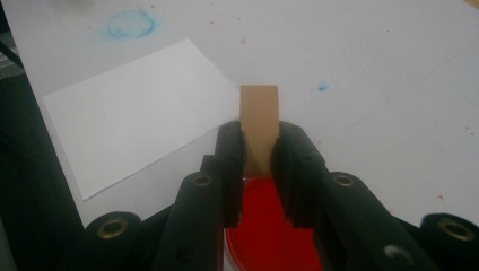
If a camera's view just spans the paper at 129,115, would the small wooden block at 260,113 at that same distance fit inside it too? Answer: yes
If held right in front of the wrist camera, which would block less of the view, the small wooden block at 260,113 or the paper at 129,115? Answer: the small wooden block
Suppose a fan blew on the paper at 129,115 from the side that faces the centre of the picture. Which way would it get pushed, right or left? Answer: left
